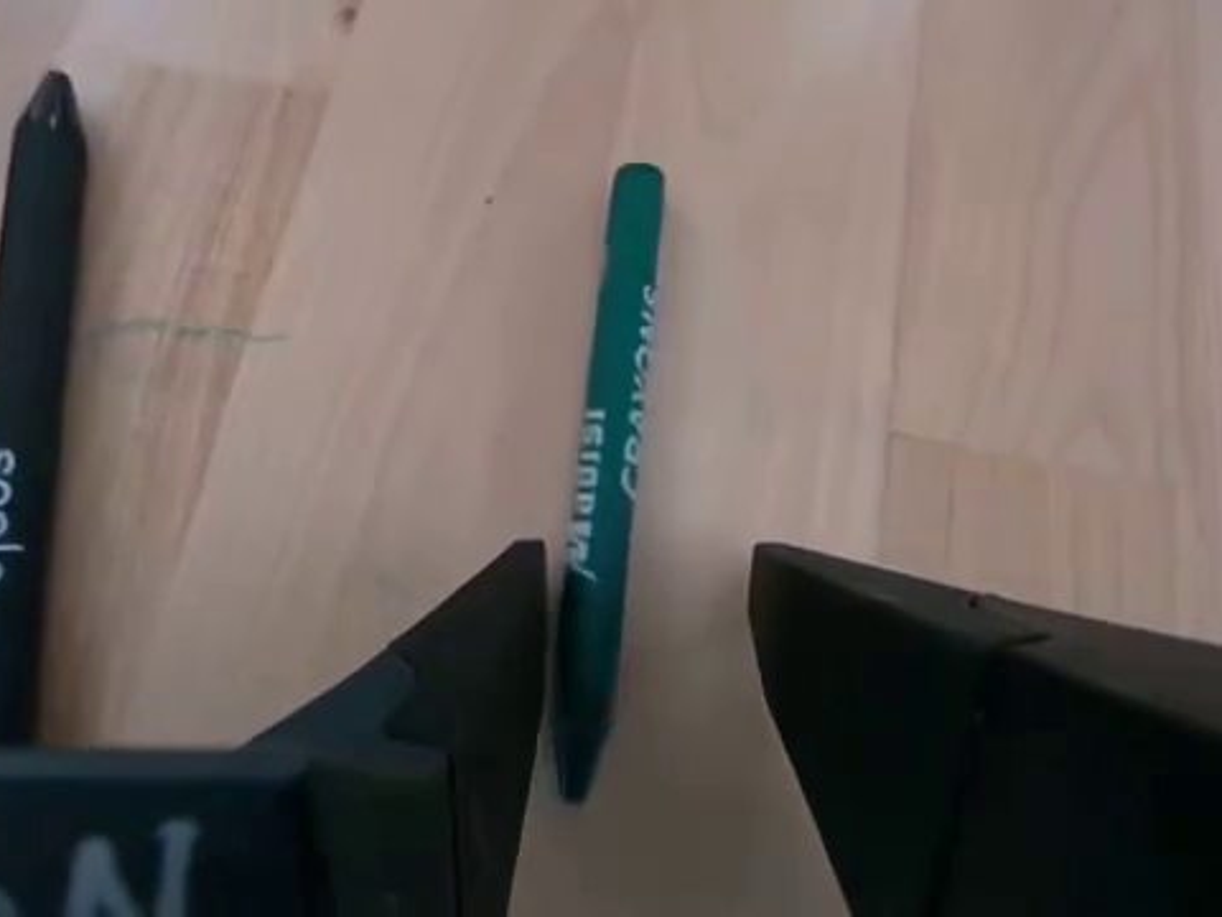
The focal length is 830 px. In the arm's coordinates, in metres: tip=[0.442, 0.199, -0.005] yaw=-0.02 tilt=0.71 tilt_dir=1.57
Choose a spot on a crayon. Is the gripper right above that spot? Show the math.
Crayon: at (604, 447)
Spot straight below the gripper: (651, 605)
Offset right in the image ~ -0.006 m
Offset up in the image ~ 0.020 m
Image right, in the arm's axes = (cos(yaw), sin(yaw)) = (cos(-0.02), sin(-0.02)) = (1.000, -0.020)
Image up, in the arm's axes = (-sin(yaw), cos(yaw)) = (0.020, 1.000)
Move = offset right * image right + offset up * image up = -0.006 * (1.000, -0.020) + 0.020 * (0.020, 1.000) = (-0.006, 0.020) m
New position = tip + move = (0.442, 0.199) + (-0.006, 0.020) = (0.436, 0.219) m
Distance to move = sqrt((-0.006)**2 + 0.020**2) = 0.021 m
Lined up (within 0.02 m)? 0.021 >= 0.02, so no
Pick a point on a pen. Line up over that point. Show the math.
Pen: at (11, 406)
Spot straight below the gripper: (651, 605)
Offset right in the image ~ -0.089 m
Offset up in the image ~ 0.025 m
Image right, in the arm's axes = (cos(yaw), sin(yaw)) = (cos(-0.02), sin(-0.02)) = (1.000, -0.020)
Image up, in the arm's axes = (-sin(yaw), cos(yaw)) = (0.020, 1.000)
Move = offset right * image right + offset up * image up = -0.089 * (1.000, -0.020) + 0.025 * (0.020, 1.000) = (-0.088, 0.027) m
New position = tip + move = (0.442, 0.199) + (-0.088, 0.027) = (0.354, 0.226) m
Distance to move = sqrt((-0.088)**2 + 0.027**2) = 0.092 m
Lined up before moving (within 0.02 m)? 0.092 >= 0.02, so no
